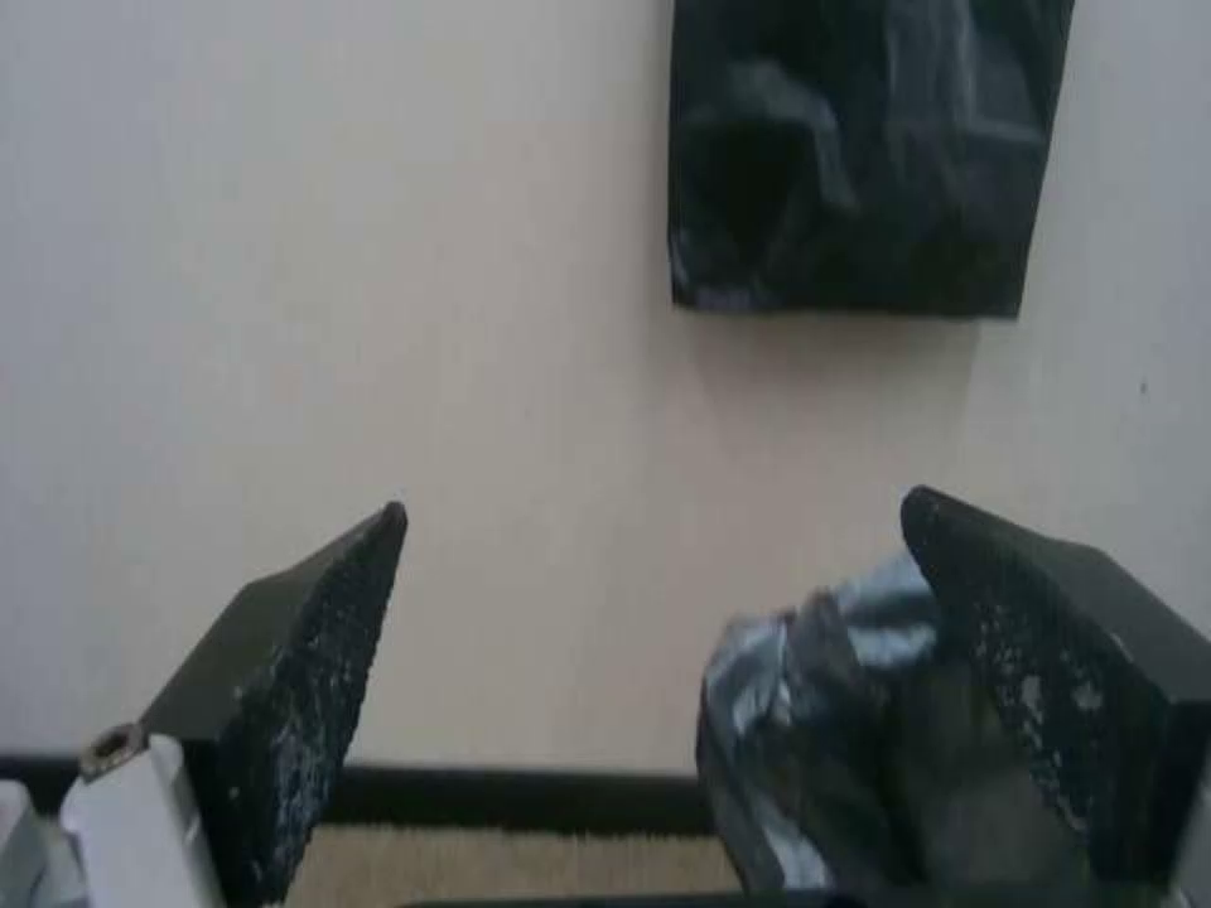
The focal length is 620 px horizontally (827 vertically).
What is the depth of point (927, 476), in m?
0.56
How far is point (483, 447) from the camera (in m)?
0.53
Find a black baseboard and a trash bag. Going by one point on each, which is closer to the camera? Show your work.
Black baseboard: pixel (473, 798), depth ≈ 61.4 cm
Trash bag: pixel (859, 143), depth ≈ 42.9 cm
Depths: 42.9 < 61.4
Closer to the camera: trash bag
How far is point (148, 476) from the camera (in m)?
0.50
